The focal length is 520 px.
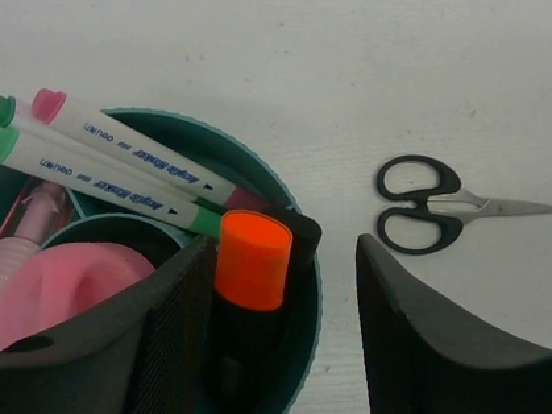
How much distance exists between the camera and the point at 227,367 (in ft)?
0.696

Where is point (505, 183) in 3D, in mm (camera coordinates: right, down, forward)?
(141, -14, 306)

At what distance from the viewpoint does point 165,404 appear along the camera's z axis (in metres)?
0.101

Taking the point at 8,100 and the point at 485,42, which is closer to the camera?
the point at 8,100

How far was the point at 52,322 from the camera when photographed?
13.1 cm

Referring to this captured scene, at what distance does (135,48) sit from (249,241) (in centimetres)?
18.1

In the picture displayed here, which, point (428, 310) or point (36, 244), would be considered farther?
point (36, 244)

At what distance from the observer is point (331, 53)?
30.9 centimetres

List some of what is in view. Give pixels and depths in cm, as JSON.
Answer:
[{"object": "pink tube", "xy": [77, 282], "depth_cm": 13.4}, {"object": "orange-capped highlighter", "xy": [254, 260], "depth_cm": 17.9}]

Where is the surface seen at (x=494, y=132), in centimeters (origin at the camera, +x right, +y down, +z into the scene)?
(13.6, -4.6, 30.9)

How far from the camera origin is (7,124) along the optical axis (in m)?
0.175

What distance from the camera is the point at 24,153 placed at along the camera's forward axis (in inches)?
7.01

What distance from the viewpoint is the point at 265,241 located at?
0.579 feet

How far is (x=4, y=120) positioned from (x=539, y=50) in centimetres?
30.4

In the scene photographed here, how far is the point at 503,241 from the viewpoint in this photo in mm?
303

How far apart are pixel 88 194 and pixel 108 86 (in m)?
0.122

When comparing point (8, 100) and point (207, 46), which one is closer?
point (8, 100)

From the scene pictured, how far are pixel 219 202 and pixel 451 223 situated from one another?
14.6cm
